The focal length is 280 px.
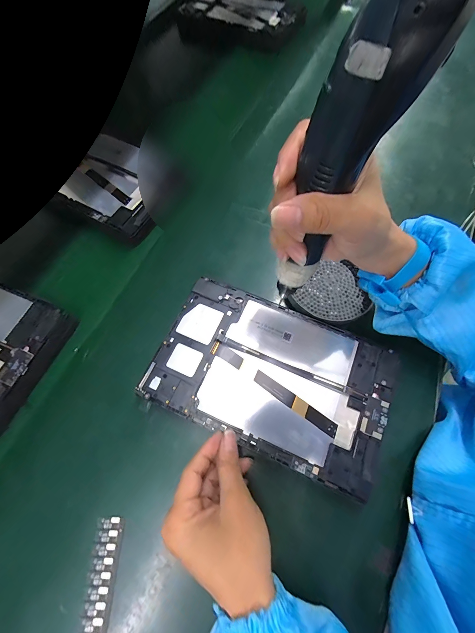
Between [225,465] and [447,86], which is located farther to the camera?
[447,86]

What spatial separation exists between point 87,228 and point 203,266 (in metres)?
0.179

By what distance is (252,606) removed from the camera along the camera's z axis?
18.4 centimetres

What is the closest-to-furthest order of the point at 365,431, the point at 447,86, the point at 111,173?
the point at 365,431 → the point at 111,173 → the point at 447,86

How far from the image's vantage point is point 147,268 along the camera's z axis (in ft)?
1.232

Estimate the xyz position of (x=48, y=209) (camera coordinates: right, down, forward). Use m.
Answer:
(-0.283, -0.161, 0.426)

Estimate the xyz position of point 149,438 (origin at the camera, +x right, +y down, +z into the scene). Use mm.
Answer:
(-94, 130, 301)

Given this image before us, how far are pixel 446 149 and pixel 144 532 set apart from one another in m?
0.647

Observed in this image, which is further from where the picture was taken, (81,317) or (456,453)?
(81,317)

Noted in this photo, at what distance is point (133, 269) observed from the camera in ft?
1.225

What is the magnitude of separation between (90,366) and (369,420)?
31.0cm

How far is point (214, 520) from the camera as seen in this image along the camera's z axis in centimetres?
20.9

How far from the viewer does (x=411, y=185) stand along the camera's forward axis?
0.417 meters

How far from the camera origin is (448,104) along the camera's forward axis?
43.9 centimetres

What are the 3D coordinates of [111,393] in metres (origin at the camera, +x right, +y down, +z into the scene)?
(-0.140, 0.086, 0.318)

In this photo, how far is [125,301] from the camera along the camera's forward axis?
0.363 m

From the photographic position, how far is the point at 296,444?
0.884 feet

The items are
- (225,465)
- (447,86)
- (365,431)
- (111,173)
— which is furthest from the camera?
(447,86)

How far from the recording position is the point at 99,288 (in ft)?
1.203

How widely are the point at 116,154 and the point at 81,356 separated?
12.31 inches

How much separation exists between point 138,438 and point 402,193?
49.4 cm

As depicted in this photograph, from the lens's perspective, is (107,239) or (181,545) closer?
(181,545)

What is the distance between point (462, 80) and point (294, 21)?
33.6 cm
